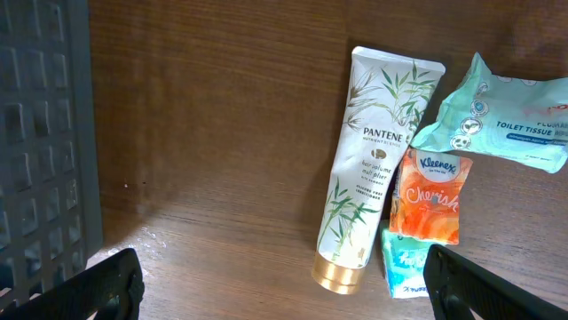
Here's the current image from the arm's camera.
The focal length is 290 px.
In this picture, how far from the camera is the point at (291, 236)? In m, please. about 0.304 metres
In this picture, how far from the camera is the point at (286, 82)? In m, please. about 0.266 metres
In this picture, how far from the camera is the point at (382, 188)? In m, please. about 0.236 metres
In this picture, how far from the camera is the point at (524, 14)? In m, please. about 0.230 metres
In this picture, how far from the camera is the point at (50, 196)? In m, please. about 0.241 metres
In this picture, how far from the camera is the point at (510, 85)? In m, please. about 0.228 metres
